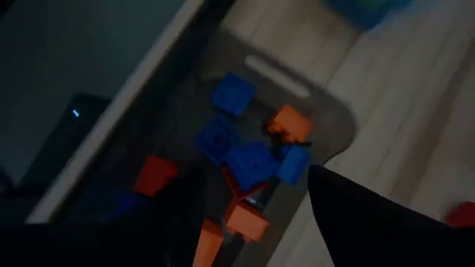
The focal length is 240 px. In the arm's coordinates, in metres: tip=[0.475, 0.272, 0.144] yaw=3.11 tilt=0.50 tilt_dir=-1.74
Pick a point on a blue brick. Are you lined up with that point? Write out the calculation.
Blue brick: pixel (233, 95)
Where the gripper would land: (243, 174)
Offset right in the picture: about -0.008 m
Offset up in the picture: about 0.071 m
Picture right, in the arm's axes = (cos(yaw), sin(yaw)) = (cos(3.11), sin(3.11)) = (-1.000, 0.032)
Picture up, in the arm's axes = (-sin(yaw), cos(yaw)) = (-0.032, -1.000)
Move = offset right * picture right + offset up * picture up = -0.008 * (-1.000, 0.032) + 0.071 * (-0.032, -1.000) = (0.006, -0.071) m
New position = tip + move = (0.475, 0.272) + (0.006, -0.071) = (0.481, 0.201) m
Distance to move = sqrt(0.006^2 + (-0.071)^2) = 0.071 m
Lined up (within 0.02 m)? 0.071 >= 0.02, so no
